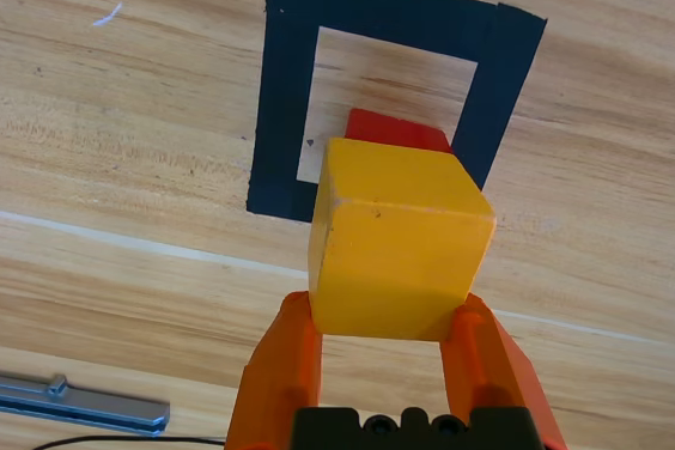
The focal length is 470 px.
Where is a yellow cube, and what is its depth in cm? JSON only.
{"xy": [402, 227], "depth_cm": 10.5}
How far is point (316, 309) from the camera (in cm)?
11.9
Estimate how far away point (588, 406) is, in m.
0.282
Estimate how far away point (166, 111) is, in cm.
19.4
